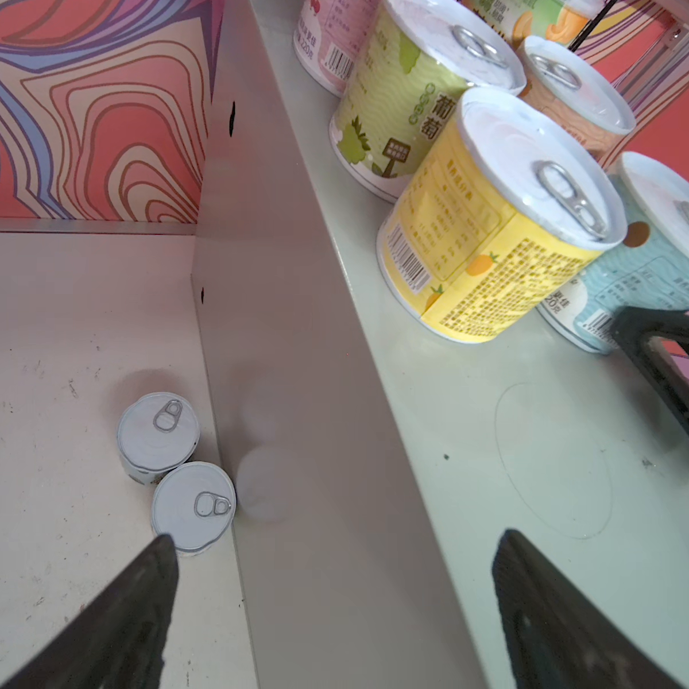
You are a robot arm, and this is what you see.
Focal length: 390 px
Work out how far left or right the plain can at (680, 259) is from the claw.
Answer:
14.9 centimetres right
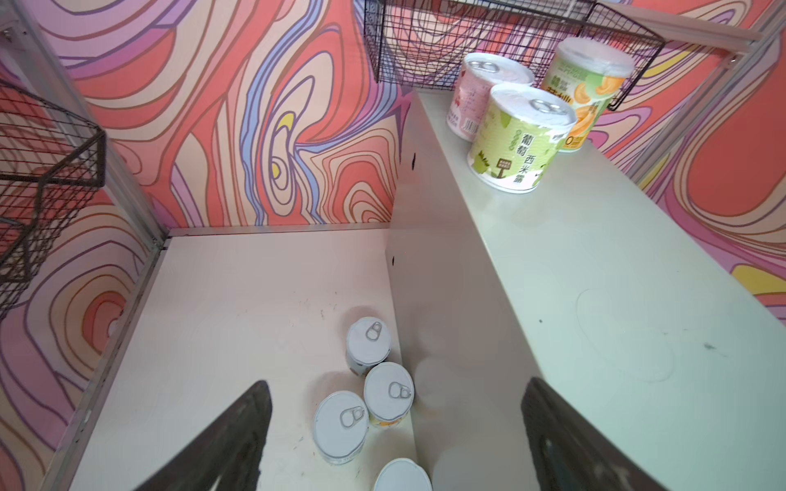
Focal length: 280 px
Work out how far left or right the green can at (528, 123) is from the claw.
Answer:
10.8 centimetres right
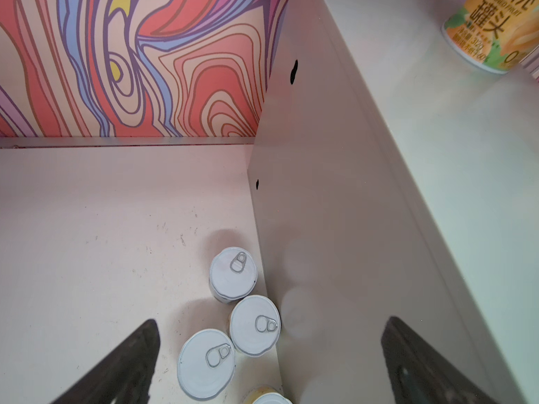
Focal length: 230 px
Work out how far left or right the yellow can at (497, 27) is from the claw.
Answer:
18.6 centimetres right
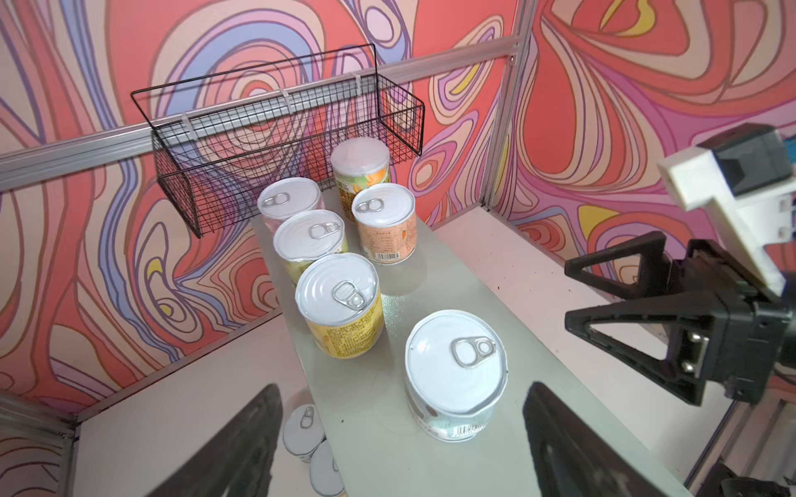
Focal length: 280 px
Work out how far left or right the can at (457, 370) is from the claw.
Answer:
4.3 centimetres right
